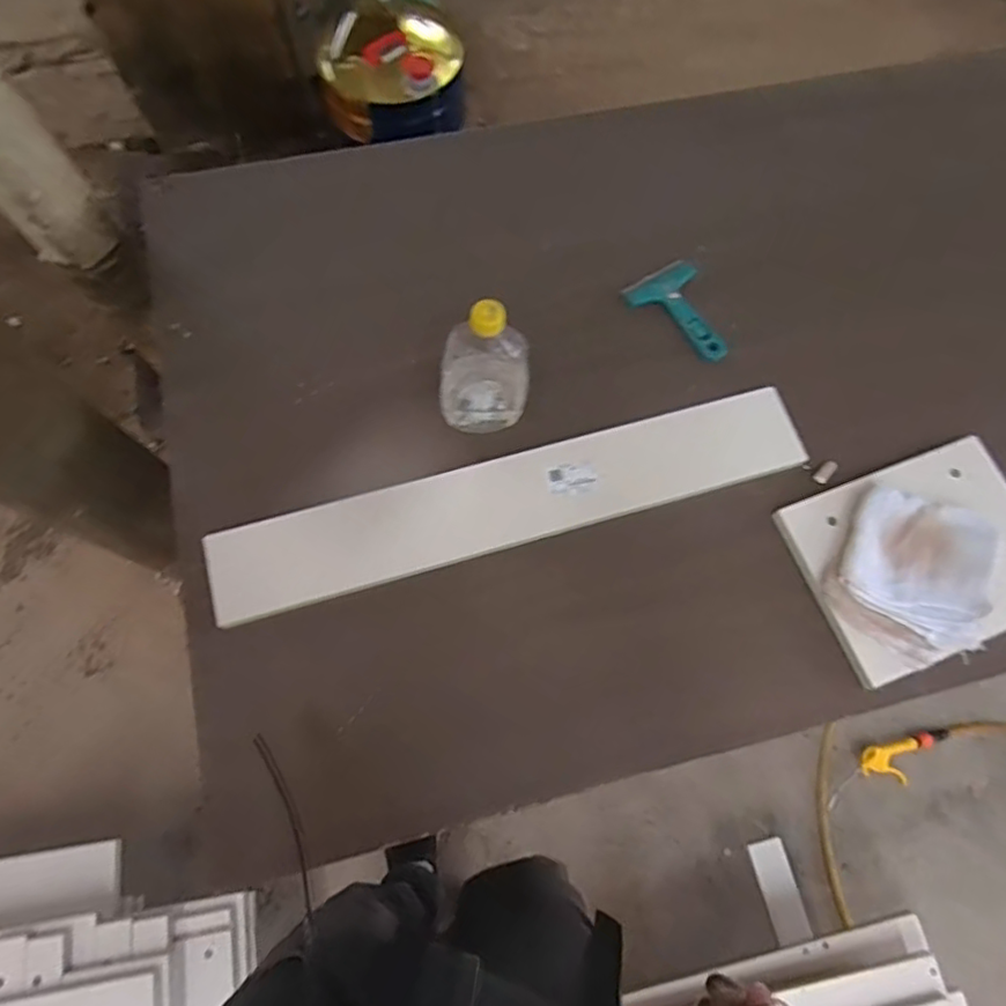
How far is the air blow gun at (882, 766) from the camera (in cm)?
128.0
